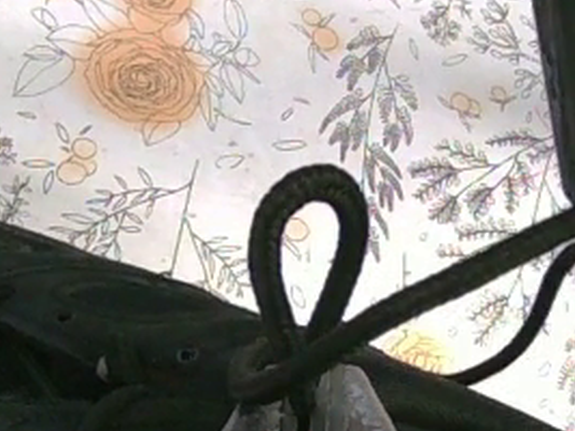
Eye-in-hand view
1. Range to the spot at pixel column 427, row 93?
Looks like 37.3 centimetres.
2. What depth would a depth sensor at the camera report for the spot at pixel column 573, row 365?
Somewhere near 32.9 centimetres.
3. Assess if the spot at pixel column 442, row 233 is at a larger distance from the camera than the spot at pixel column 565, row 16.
yes
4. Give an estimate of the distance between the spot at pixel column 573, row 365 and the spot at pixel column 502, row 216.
Somewhere around 6.2 centimetres.
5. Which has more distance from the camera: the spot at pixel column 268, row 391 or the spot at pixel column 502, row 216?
The spot at pixel column 502, row 216 is further.
